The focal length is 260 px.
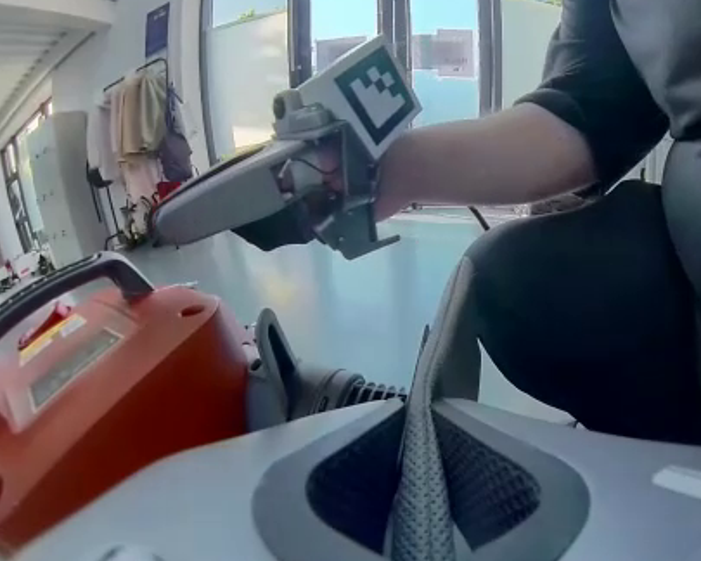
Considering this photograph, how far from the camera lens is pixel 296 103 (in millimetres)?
179

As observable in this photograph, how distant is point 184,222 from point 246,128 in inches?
99.14

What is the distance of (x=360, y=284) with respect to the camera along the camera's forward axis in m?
1.098

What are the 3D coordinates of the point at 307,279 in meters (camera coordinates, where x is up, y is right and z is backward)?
(0.004, -0.197, -1.211)

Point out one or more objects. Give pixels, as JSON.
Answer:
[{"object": "inlet", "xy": [315, 392]}]

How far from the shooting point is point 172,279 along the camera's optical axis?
1.437 meters

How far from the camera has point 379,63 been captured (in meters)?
0.147

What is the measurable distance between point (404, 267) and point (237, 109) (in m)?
2.123

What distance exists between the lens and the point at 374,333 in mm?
819

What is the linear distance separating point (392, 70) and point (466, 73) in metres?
2.222

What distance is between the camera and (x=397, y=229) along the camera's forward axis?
5.458 feet

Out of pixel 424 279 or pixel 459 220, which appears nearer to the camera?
pixel 424 279

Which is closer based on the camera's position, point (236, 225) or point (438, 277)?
point (236, 225)

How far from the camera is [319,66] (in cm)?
179.2

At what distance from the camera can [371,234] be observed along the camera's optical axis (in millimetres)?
227

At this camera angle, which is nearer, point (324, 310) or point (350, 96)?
point (350, 96)

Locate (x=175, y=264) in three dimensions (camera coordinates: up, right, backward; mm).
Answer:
(100, -1162, -1657)

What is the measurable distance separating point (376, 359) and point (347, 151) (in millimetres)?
639
